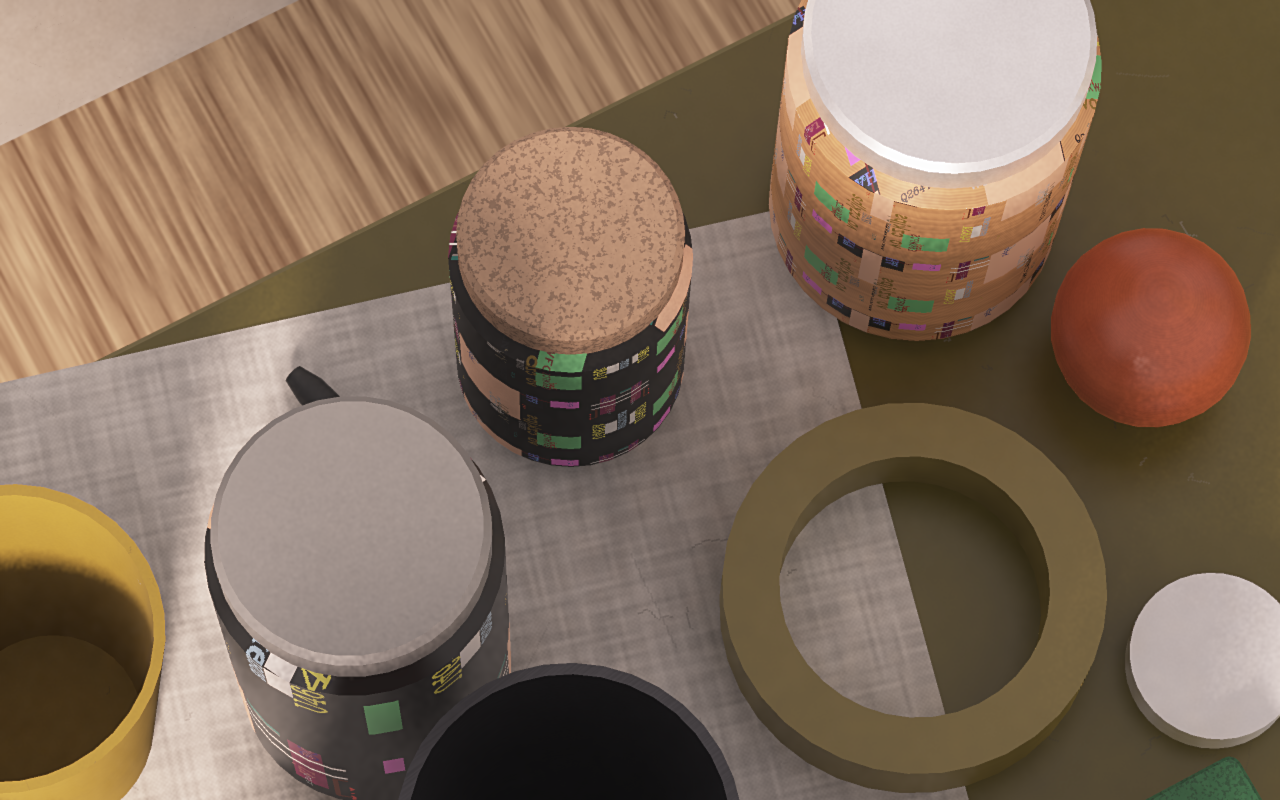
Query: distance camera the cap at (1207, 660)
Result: 116.6 cm
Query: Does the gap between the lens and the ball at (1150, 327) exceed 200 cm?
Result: no
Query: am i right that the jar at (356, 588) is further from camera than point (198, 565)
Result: no
